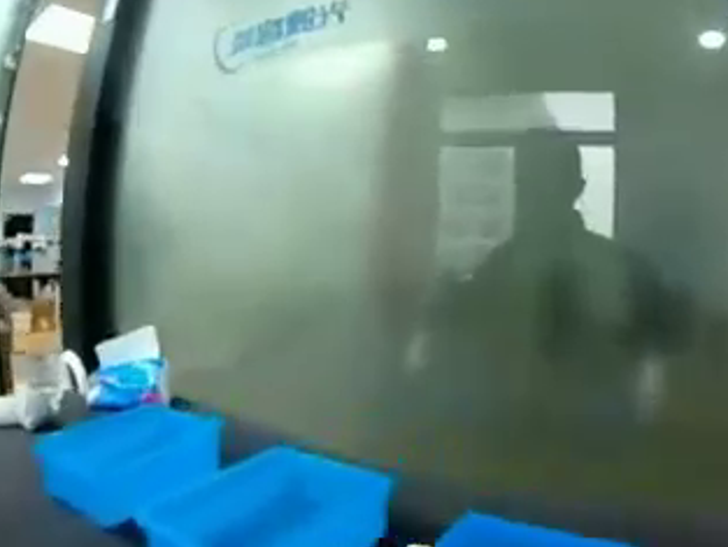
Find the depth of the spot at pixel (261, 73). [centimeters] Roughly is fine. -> Approximately 62 centimeters.
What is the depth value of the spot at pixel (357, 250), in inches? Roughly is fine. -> 21 inches from the camera.
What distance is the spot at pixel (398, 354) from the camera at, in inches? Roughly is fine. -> Roughly 20 inches from the viewpoint.
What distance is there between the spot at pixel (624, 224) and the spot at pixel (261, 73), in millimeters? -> Roughly 487 millimeters.
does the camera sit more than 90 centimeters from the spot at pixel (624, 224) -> No.
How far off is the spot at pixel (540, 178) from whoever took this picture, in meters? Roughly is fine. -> Estimated at 0.43 meters.
